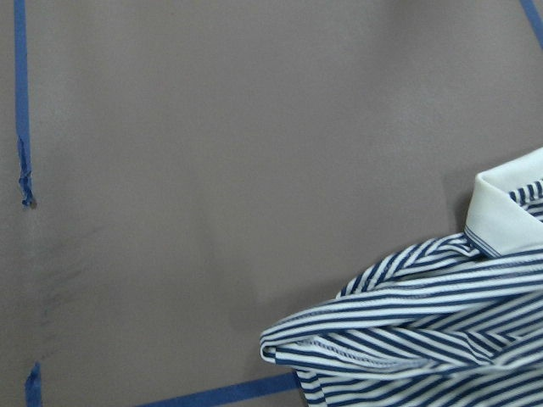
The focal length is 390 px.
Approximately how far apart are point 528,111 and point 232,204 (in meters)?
0.225

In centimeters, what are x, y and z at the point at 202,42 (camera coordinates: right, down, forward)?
(-5.4, -12.7, 30.7)

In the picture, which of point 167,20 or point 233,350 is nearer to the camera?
point 233,350

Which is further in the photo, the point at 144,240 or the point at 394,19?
the point at 394,19

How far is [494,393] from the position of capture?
228 millimetres

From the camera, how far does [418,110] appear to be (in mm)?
287

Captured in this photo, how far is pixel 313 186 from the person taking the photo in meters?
0.273

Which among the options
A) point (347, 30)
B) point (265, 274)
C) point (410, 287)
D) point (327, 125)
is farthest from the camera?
point (347, 30)

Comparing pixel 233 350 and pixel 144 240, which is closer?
pixel 233 350

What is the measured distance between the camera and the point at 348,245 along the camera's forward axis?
26.1 centimetres

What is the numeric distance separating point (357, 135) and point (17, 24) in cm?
28.5

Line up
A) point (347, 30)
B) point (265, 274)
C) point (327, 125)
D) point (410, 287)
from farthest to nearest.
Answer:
point (347, 30), point (327, 125), point (265, 274), point (410, 287)

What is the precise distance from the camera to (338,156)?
0.279 metres

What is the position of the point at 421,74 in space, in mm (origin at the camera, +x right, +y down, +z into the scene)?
(112, -99, 295)

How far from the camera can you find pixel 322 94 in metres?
0.292

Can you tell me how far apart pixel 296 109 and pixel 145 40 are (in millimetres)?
133

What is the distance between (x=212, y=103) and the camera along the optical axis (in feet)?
0.960

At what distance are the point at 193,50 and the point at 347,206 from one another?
0.168 metres

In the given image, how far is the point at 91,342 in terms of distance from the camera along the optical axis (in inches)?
9.77

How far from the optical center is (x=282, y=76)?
0.297 m

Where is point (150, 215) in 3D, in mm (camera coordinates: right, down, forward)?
(-83, 7, 270)

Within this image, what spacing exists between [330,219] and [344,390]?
10.5 cm

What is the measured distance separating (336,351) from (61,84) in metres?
0.274
